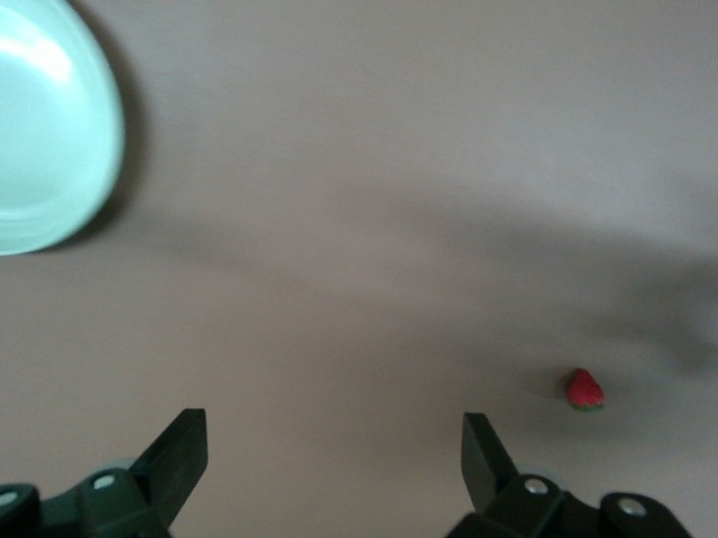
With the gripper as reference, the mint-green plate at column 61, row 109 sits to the left.
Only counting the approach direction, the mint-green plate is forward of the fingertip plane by fifteen centimetres.
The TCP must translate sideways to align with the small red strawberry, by twenty-one centimetres to the right.
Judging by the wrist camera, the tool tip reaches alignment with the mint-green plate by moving up.
